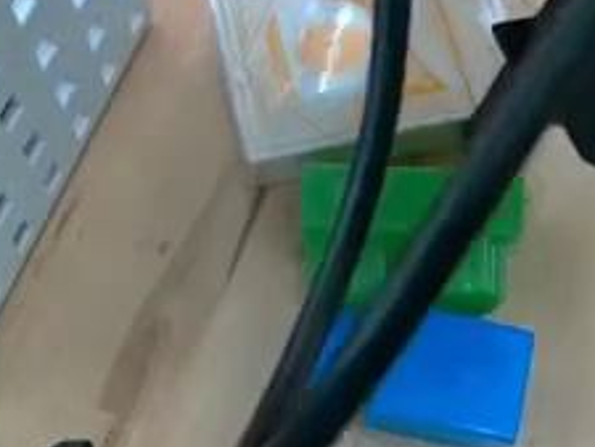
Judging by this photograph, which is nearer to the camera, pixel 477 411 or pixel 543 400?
pixel 477 411

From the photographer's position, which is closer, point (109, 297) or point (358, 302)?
point (358, 302)

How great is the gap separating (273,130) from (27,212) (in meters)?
0.077

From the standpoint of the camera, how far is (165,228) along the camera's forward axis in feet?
0.894

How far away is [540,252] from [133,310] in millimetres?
129

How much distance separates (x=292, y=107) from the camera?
0.887 ft

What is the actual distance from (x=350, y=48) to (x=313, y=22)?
0.049 ft

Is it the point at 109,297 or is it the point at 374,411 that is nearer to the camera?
the point at 374,411

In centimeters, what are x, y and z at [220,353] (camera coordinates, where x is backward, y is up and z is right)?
(-25.8, -4.0, -2.3)

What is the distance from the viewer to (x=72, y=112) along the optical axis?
26.2cm

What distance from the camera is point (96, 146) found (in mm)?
282

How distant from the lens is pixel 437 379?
0.734 ft

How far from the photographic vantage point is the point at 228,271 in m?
0.267

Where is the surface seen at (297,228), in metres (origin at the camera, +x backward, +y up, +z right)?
(-0.273, -0.002, 0.000)

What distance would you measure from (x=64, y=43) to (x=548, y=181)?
15.4cm

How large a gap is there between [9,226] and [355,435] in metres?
0.117

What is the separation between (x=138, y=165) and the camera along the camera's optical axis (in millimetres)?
280

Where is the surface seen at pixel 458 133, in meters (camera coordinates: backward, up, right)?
(-0.271, 0.027, 0.050)

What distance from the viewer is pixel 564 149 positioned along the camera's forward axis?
0.932 ft

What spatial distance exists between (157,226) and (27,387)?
0.208 feet

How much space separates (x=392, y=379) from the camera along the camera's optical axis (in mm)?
225
